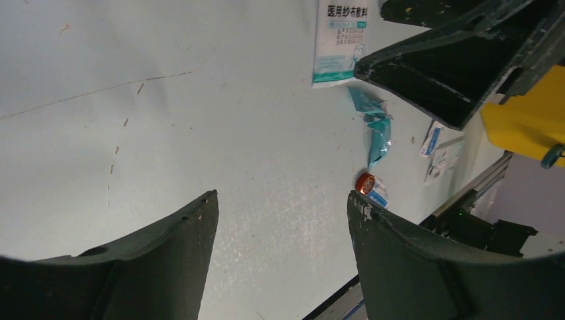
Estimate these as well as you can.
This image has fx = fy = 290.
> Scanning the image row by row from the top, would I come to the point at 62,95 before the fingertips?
Yes
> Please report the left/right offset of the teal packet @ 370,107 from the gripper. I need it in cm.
Right: 7.8 cm
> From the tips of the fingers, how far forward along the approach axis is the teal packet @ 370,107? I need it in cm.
12.0 cm
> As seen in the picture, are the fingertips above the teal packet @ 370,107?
No
